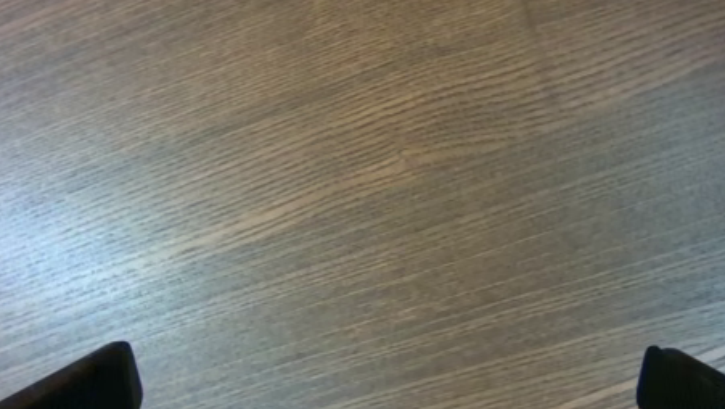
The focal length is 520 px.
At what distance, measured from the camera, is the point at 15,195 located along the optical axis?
261 mm

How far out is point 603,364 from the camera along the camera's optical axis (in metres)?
0.230

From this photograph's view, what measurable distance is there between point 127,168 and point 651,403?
0.237m

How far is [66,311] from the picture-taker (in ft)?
0.849

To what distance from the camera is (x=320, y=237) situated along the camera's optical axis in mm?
244

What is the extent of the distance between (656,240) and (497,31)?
4.71 inches

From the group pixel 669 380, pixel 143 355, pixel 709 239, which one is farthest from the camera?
pixel 143 355

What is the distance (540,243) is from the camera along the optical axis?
233 mm

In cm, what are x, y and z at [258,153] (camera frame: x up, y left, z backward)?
(2.4, 4.8, -24.7)

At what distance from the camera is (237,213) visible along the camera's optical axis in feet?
0.816

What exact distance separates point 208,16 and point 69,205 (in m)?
0.111

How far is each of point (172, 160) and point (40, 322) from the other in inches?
3.92

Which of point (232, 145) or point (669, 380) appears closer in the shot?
point (669, 380)

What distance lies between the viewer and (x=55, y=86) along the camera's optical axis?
0.846ft

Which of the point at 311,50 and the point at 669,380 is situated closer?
the point at 669,380

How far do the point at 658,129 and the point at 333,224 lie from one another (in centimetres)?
15.5

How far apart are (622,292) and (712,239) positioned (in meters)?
0.047

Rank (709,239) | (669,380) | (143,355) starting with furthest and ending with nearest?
(143,355)
(709,239)
(669,380)

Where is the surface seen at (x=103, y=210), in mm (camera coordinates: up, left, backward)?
(-2, 122, -256)

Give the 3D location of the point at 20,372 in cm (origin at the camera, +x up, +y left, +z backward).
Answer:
(-7.9, 16.1, -26.2)

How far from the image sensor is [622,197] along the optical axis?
22.8cm

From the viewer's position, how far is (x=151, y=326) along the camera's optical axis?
0.834 ft
